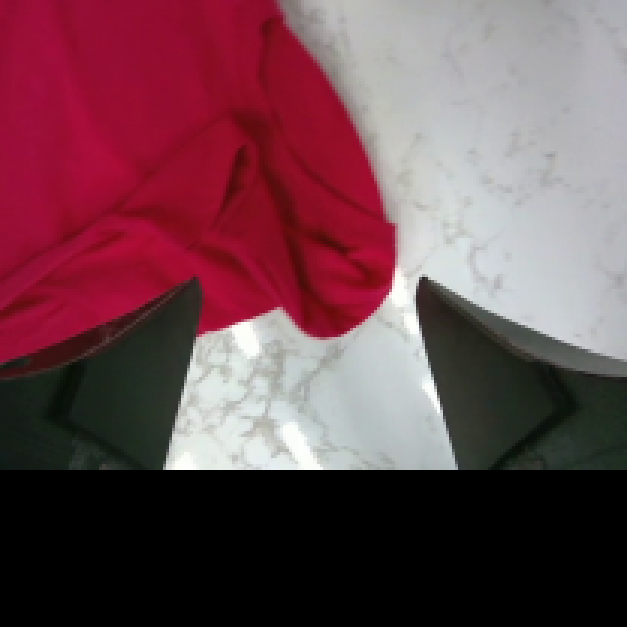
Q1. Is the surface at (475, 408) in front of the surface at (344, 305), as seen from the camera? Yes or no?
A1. yes

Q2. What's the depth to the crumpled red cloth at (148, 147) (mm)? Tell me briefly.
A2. Estimated at 261 millimetres.

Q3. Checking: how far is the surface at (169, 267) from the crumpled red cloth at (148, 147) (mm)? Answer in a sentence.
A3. It's about 88 millimetres.

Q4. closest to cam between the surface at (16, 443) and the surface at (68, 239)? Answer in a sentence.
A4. The surface at (16, 443) is nearer the lens.

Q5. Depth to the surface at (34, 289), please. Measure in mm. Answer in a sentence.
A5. The camera is 291 millimetres from the surface at (34, 289).

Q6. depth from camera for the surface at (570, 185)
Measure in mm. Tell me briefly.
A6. Maybe 271 millimetres.

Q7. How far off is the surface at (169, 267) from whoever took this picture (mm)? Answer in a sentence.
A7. Its depth is about 284 millimetres.

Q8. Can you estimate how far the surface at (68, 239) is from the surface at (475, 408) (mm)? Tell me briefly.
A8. Somewhere around 290 millimetres.

